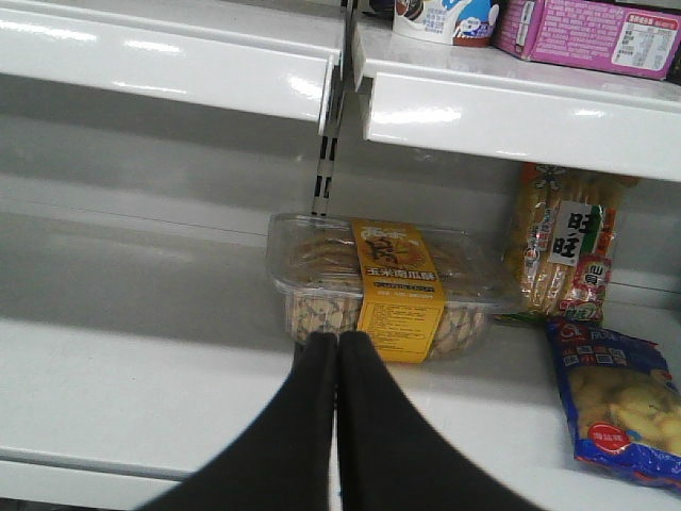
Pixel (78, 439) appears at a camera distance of 389 millimeters.
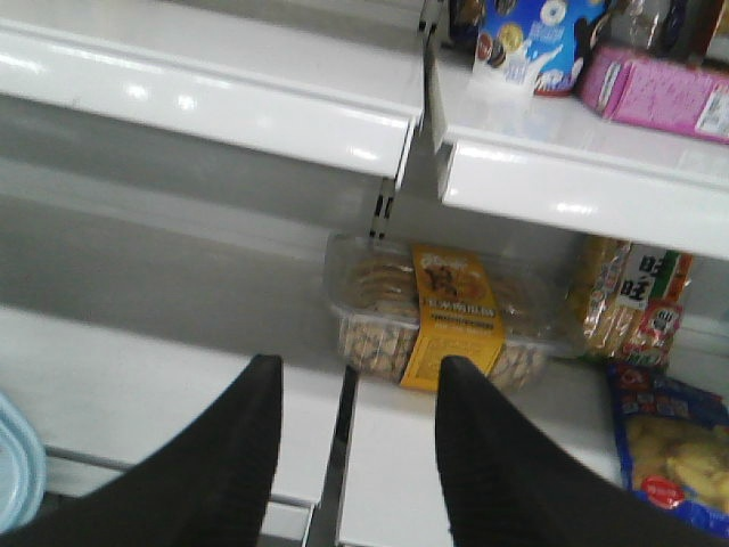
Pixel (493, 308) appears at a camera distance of 515 millimeters.
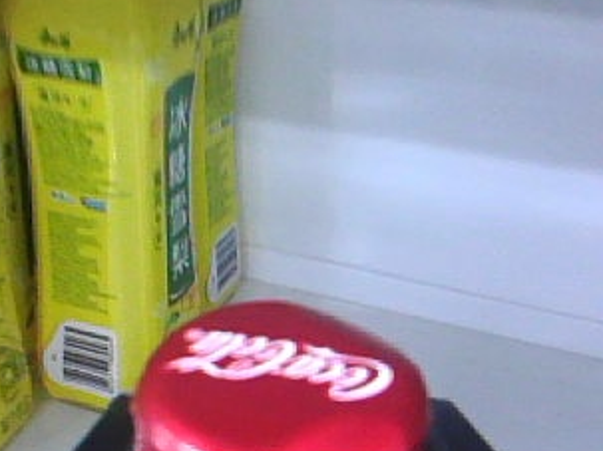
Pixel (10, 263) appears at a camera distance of 376 millimeters.
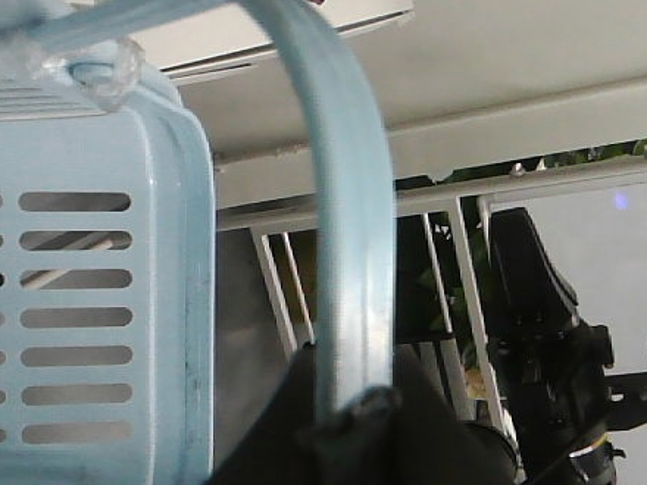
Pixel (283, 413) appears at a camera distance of 92 millimeters.
